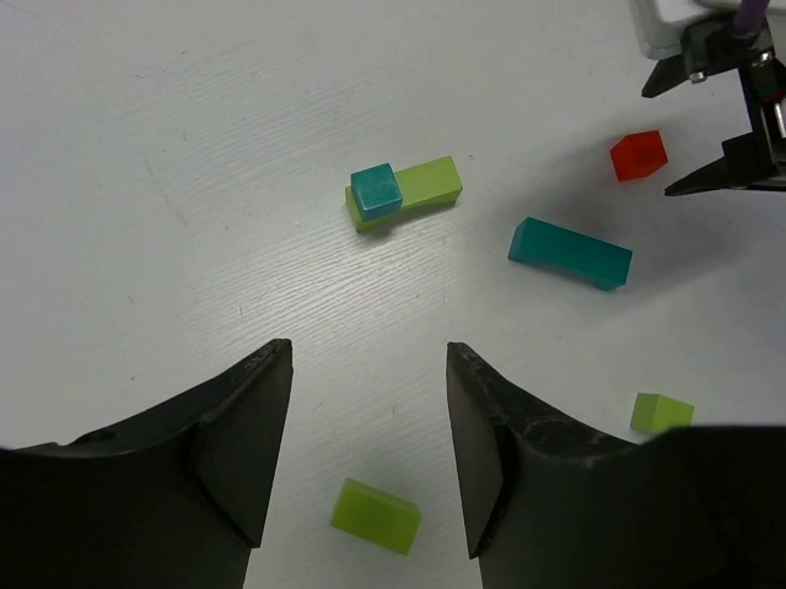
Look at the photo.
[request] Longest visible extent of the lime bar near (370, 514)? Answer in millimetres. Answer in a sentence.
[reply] I'd guess 51 mm.
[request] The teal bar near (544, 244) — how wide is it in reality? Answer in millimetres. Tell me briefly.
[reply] The teal bar near (544, 244): about 27 mm.
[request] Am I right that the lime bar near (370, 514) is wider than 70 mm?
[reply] no
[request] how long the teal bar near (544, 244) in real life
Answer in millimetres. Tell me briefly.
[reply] Best guess, 79 mm.
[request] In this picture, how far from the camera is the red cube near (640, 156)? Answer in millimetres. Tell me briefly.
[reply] Around 332 mm.
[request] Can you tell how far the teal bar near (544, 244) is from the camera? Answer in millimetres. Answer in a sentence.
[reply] That's 318 mm.
